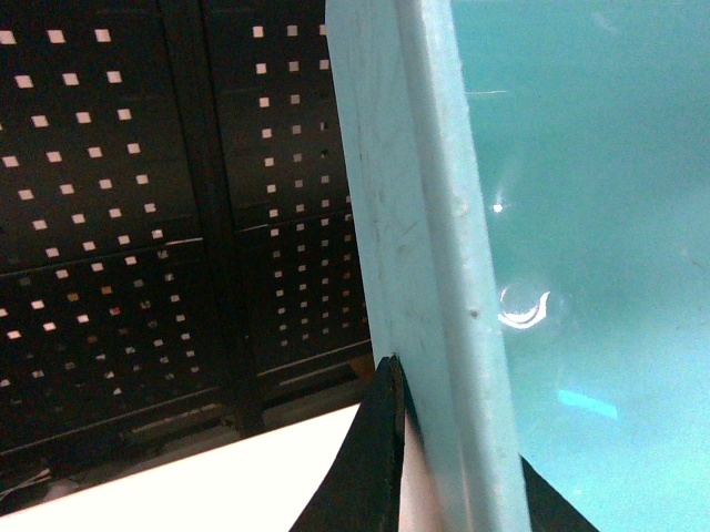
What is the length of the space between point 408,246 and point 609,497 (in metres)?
0.13

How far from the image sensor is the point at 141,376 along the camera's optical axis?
0.62 m

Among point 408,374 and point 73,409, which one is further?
point 73,409

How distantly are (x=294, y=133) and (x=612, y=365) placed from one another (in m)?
0.44

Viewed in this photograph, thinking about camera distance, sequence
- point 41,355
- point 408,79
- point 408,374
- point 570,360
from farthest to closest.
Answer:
point 41,355
point 570,360
point 408,374
point 408,79

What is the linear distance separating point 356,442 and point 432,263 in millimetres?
32

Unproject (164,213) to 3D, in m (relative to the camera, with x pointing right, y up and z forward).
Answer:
(-0.225, 0.071, 0.503)

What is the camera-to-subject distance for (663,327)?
0.16 metres

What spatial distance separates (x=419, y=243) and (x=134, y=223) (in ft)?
1.65

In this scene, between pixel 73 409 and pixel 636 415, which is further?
pixel 73 409

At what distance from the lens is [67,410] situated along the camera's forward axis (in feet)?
1.96

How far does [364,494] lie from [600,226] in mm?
133

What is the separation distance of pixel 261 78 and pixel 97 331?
370 mm

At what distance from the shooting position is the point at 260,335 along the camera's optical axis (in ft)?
2.23

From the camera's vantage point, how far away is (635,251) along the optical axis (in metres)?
0.16

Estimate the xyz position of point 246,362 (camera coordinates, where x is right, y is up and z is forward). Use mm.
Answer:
(-184, -135, 694)

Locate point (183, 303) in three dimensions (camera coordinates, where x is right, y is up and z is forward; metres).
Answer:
(-0.241, -0.036, 0.595)

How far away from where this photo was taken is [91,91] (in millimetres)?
410

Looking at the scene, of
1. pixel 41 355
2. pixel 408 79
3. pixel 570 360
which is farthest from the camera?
pixel 41 355

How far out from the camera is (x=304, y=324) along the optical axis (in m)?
0.71

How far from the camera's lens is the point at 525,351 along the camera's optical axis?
152 mm

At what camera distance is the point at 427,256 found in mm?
67

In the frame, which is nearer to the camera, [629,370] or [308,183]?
[629,370]
